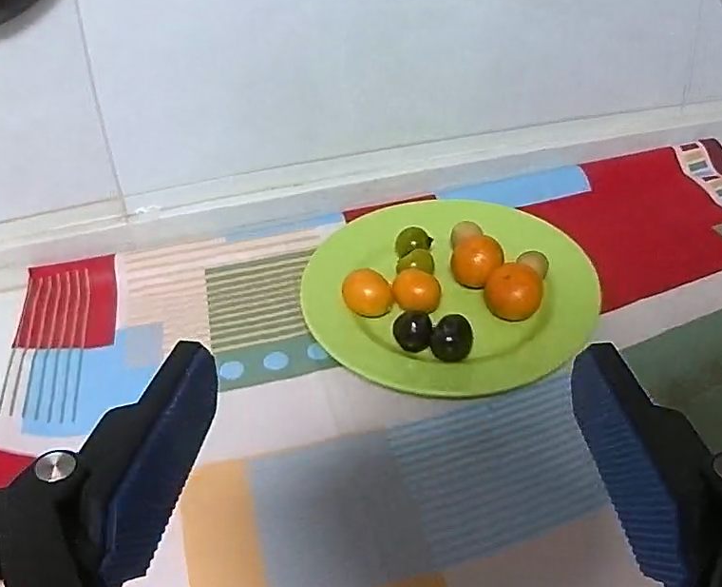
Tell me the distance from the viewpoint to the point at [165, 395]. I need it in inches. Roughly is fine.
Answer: 4
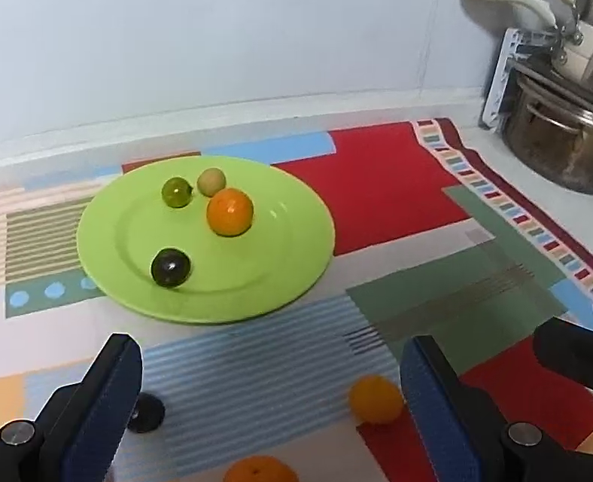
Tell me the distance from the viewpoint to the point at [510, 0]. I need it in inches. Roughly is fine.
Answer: 19
